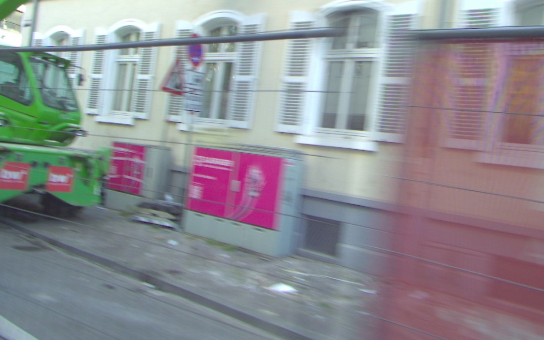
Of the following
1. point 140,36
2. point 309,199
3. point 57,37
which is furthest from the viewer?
point 57,37

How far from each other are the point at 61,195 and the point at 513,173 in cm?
723

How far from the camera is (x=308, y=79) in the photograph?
7146mm

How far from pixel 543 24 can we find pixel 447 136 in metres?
0.39

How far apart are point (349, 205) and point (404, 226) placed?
89cm

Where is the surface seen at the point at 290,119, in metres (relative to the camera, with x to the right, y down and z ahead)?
(0.32, -0.81, 7.32)

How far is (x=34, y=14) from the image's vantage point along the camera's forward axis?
12505mm

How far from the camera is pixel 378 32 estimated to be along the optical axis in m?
1.65

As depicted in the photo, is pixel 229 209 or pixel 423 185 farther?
pixel 229 209

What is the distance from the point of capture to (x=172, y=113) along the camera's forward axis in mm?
9019

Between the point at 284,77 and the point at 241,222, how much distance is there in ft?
8.16

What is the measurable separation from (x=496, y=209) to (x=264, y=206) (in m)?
5.45

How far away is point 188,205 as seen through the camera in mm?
7711

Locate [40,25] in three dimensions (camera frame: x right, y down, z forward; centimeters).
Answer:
(-633, -383, 1243)

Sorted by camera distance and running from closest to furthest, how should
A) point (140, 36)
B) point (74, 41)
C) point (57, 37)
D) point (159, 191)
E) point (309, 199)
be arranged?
point (309, 199)
point (159, 191)
point (140, 36)
point (74, 41)
point (57, 37)

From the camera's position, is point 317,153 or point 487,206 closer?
point 487,206

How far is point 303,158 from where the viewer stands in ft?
22.7

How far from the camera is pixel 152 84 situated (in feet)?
31.0

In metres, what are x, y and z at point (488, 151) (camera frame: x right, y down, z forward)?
(0.65, -0.05, 1.26)

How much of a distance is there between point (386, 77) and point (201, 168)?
3429 millimetres

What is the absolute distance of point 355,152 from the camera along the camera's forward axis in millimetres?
6647

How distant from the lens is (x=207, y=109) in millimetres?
8848

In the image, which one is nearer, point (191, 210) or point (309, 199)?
point (309, 199)
